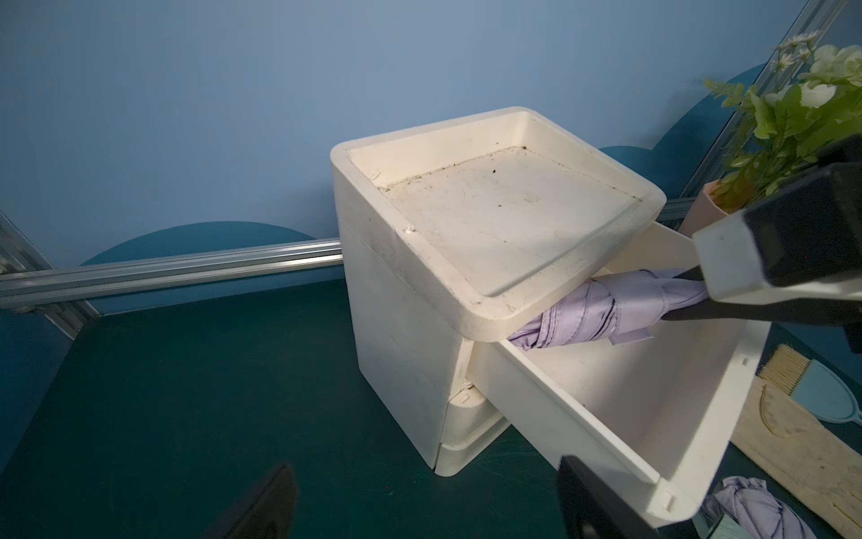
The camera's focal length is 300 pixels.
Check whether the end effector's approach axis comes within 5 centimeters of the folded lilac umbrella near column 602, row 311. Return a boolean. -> False
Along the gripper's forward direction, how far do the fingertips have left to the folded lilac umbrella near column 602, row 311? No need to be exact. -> 12 centimeters
